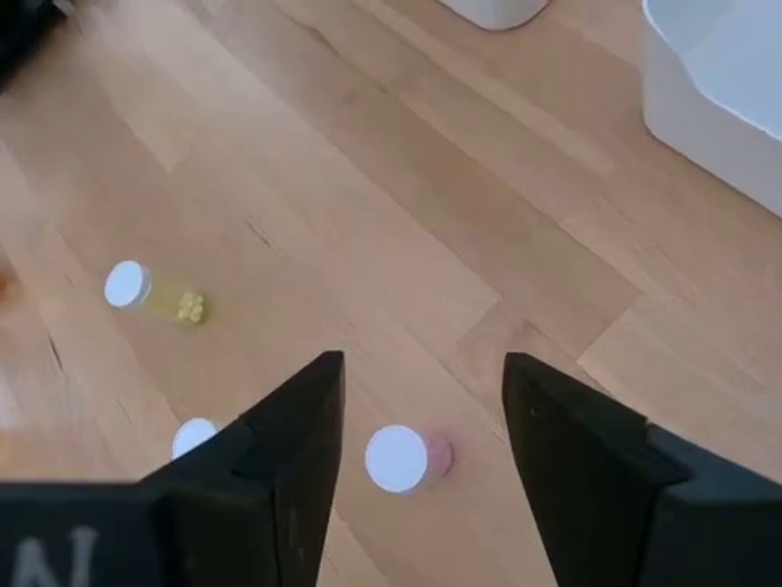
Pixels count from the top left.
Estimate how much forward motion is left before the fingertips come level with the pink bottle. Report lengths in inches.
3 in
